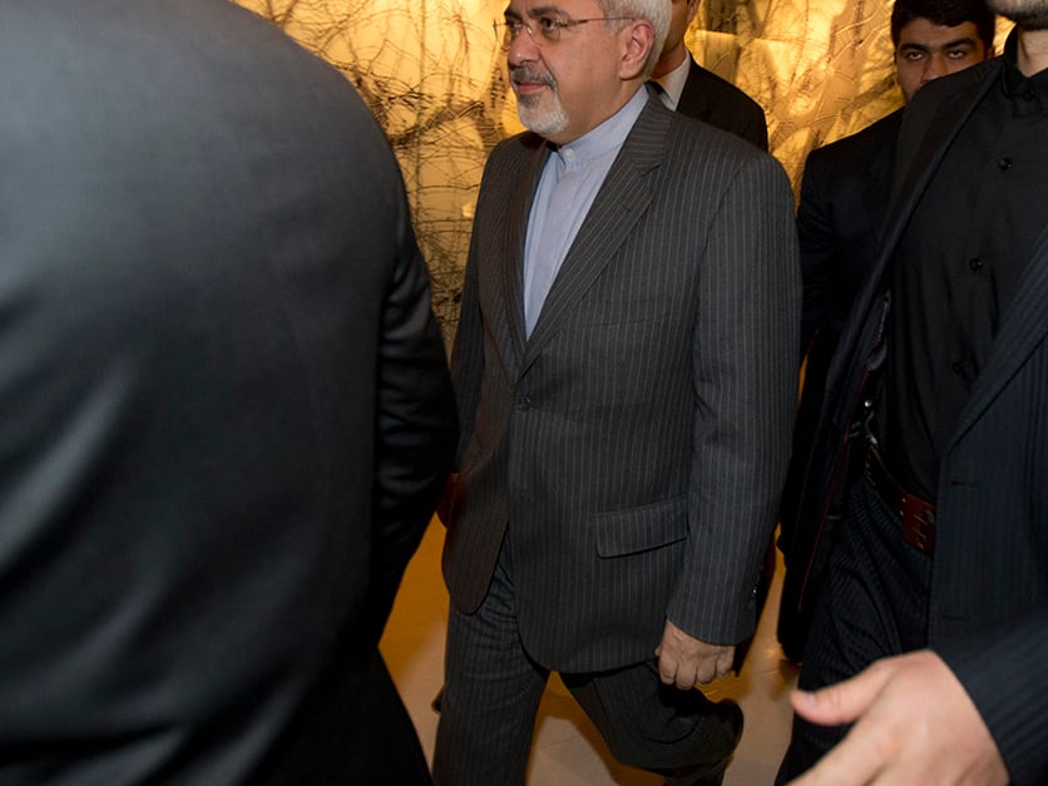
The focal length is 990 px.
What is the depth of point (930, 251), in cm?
109.0
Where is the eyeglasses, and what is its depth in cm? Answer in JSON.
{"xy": [544, 28], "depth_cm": 132.0}
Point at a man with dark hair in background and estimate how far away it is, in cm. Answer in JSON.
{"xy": [860, 206], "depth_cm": 130.9}
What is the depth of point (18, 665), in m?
0.542
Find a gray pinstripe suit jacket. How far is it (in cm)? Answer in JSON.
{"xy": [627, 398], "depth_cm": 115.5}
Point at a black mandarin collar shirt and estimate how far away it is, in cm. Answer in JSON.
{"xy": [985, 236], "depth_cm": 104.0}
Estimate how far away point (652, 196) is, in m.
1.168
